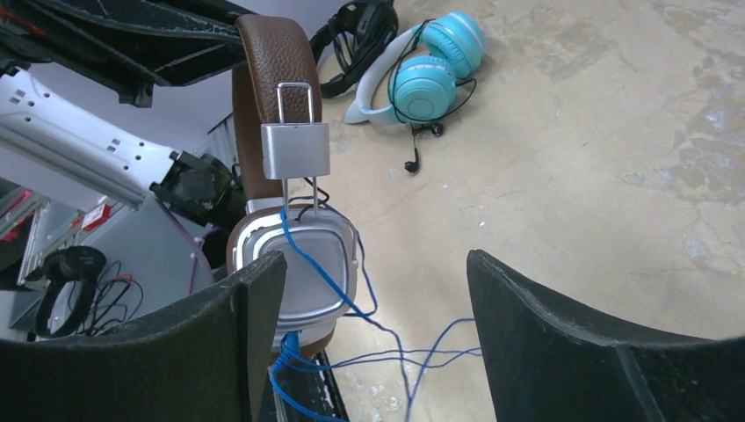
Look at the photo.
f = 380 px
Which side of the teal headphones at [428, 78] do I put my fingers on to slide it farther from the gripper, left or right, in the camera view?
left
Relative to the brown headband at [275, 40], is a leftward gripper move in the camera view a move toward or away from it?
toward
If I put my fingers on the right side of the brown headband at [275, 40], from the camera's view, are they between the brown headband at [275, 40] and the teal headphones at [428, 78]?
yes
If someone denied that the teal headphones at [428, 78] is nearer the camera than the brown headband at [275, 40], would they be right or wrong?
right
